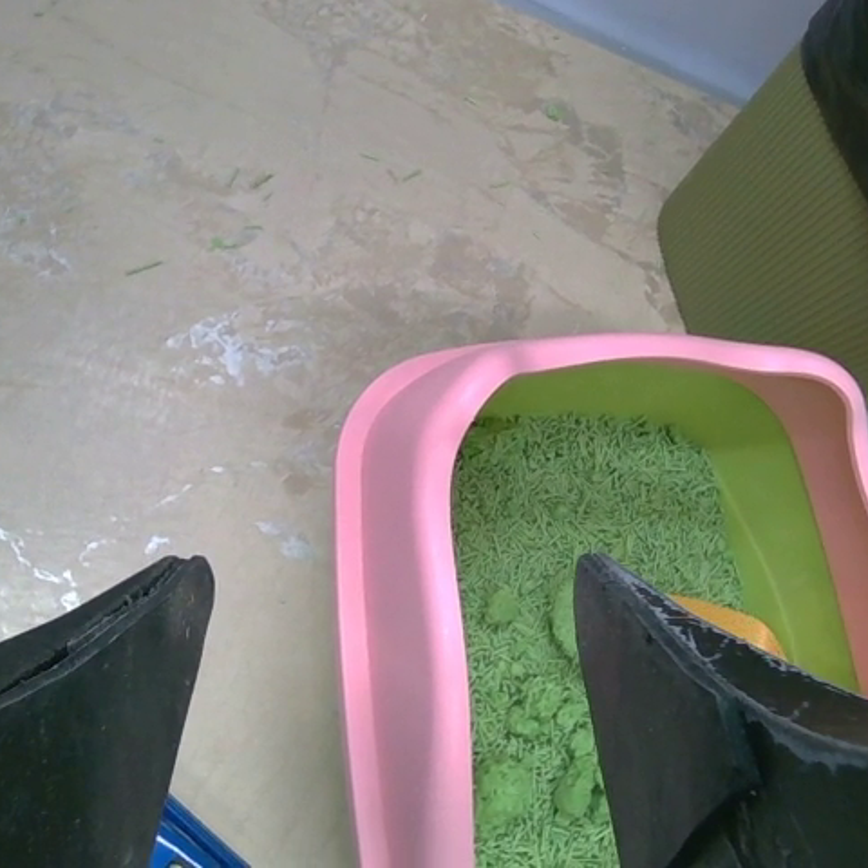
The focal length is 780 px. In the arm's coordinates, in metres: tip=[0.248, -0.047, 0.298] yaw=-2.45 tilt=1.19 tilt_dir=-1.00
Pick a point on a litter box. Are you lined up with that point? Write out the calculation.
Litter box: at (760, 402)
Where the gripper would land if lowered vertically: (254, 661)
Error right in the picture ≈ 0.248 m
Error up in the picture ≈ 0.133 m
Picture right, in the arm's axes = (cos(yaw), sin(yaw)) = (cos(-2.45), sin(-2.45)) = (-0.770, -0.638)
Picture up, in the arm's axes = (-sin(yaw), cos(yaw)) = (0.638, -0.770)
Move = error right × picture right + error up × picture up = 0.248 × (-0.770, -0.638) + 0.133 × (0.638, -0.770) = (-0.106, -0.261) m
New position = tip + move = (0.248, -0.047) + (-0.106, -0.261) = (0.142, -0.308) m
Length of the move = √((-0.106)² + (-0.261)²) = 0.282 m
Lined up (within 0.02 m)? 0.282 ≥ 0.02, so no
